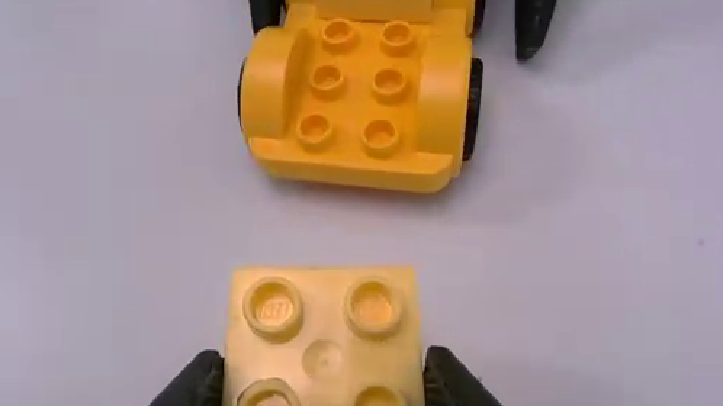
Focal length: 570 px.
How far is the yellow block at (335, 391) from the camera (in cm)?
8.6
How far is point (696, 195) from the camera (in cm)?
13.9
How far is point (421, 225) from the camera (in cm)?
14.6
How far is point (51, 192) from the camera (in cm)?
16.8
